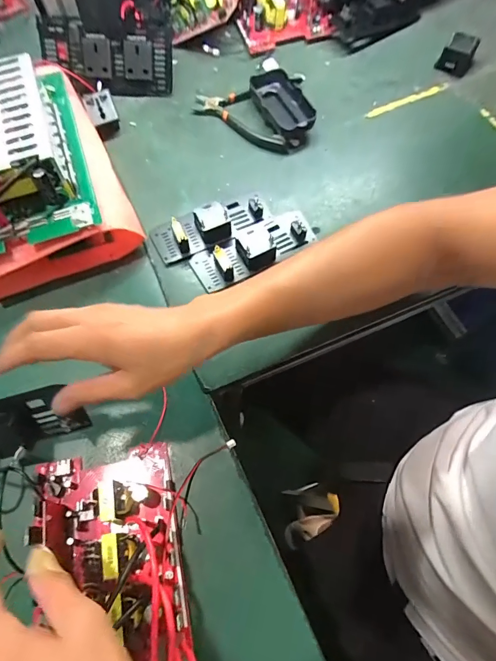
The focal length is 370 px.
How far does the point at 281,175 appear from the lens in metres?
0.50

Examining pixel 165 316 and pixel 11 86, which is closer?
pixel 165 316

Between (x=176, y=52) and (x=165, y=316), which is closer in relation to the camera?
(x=165, y=316)

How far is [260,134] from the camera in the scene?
0.52 m

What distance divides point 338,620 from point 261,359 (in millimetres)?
354

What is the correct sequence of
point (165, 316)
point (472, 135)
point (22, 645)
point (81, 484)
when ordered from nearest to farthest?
1. point (22, 645)
2. point (165, 316)
3. point (81, 484)
4. point (472, 135)

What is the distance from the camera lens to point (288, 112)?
0.53 metres

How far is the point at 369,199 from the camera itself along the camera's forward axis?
510mm

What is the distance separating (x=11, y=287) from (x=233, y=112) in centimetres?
37.1

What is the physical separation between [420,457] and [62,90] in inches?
23.80

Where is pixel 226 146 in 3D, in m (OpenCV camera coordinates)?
(-0.033, -0.235, 0.520)

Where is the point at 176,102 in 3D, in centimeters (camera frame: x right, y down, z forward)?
(-10.6, -31.3, 55.4)

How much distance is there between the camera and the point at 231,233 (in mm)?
454

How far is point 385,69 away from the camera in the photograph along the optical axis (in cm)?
59.2

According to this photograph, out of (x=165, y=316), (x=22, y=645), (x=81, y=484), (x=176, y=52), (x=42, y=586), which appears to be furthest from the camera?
(x=176, y=52)

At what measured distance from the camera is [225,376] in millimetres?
380

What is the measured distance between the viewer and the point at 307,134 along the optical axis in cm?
52.7

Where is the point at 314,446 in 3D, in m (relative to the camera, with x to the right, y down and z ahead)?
(0.086, 0.159, 0.480)

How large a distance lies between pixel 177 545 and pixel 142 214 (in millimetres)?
391

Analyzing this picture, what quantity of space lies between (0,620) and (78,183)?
39.2 cm

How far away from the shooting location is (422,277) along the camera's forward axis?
1.066 feet

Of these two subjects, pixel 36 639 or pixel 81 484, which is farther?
pixel 81 484

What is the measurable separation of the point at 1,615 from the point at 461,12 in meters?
0.90
